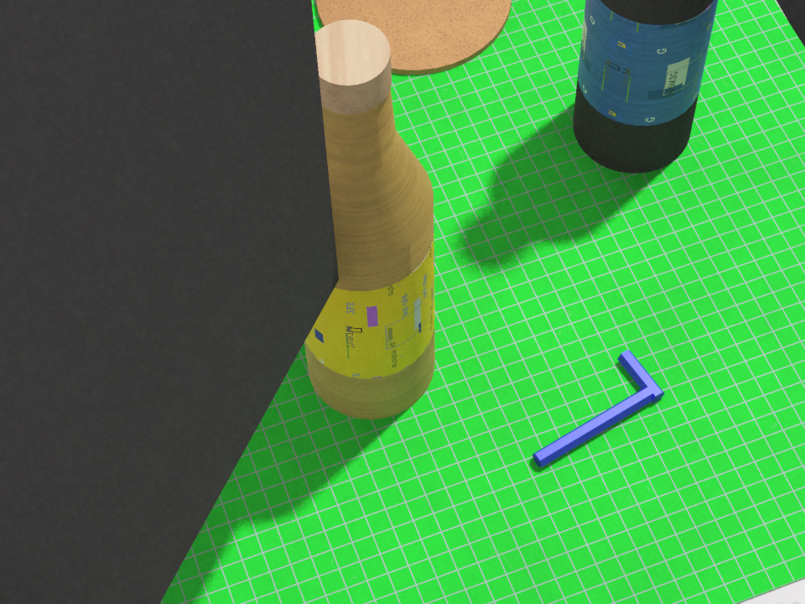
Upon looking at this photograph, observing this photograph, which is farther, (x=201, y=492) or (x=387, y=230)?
(x=387, y=230)

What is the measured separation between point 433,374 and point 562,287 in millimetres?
79

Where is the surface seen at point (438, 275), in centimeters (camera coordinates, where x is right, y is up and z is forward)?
(1.8, 1.3, 84.7)

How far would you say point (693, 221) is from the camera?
0.861m

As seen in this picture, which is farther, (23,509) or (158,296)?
(158,296)

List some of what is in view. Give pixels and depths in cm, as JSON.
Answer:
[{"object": "hex key", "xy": [608, 415], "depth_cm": 79.9}]

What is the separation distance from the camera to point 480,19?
36.34 inches

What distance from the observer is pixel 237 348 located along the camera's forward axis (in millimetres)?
613

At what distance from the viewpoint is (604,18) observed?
2.593 feet

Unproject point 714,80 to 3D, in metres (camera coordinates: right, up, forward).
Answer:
(0.161, 0.115, 0.905)

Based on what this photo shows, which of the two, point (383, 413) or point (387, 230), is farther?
point (383, 413)

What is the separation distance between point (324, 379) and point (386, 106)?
18.6 centimetres

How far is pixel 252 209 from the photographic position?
0.575 m

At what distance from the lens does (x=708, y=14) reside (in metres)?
0.788

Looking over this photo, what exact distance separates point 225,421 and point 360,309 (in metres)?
0.111

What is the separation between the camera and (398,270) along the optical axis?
2.310 feet

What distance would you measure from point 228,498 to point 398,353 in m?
0.105

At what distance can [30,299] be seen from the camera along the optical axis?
0.442 m
